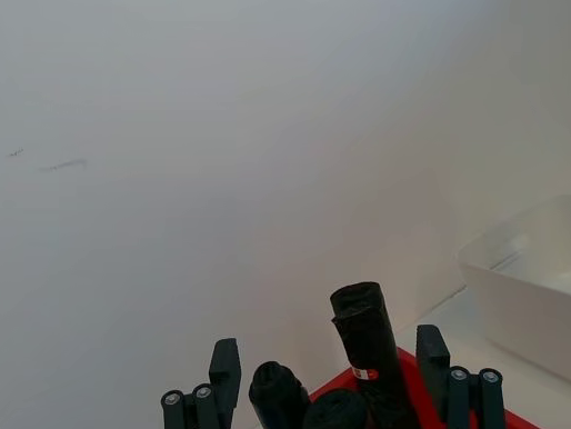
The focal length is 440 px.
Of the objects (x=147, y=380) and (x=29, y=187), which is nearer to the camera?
(x=29, y=187)

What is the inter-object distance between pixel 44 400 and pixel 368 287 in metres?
0.323

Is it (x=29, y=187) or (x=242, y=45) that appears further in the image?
(x=242, y=45)

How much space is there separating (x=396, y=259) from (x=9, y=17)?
488 millimetres

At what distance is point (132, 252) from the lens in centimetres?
44.4

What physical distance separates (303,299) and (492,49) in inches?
17.42

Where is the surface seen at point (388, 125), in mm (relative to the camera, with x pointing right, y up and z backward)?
(131, 114, -547)

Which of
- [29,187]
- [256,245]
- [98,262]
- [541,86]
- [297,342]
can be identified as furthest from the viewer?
[541,86]

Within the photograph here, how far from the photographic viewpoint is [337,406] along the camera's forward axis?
0.273 meters

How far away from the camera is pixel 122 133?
0.427 meters

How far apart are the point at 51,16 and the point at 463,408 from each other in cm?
43.6

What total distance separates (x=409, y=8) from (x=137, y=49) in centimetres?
33.8

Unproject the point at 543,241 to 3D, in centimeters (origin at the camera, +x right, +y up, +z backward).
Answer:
(34.0, -3.6, -55.6)

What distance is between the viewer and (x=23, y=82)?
390 mm

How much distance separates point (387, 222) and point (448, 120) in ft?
0.552

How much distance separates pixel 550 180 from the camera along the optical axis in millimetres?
686

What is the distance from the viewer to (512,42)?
617 mm

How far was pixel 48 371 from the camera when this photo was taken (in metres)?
0.426

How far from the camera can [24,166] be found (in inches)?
15.67

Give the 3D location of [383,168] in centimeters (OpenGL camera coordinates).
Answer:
(12.6, 5.9, -55.3)

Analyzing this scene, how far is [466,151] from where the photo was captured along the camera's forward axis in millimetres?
605

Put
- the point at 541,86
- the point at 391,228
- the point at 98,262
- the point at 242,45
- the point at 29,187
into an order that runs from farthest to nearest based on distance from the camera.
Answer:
the point at 541,86, the point at 391,228, the point at 242,45, the point at 98,262, the point at 29,187

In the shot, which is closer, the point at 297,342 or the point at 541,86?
the point at 297,342
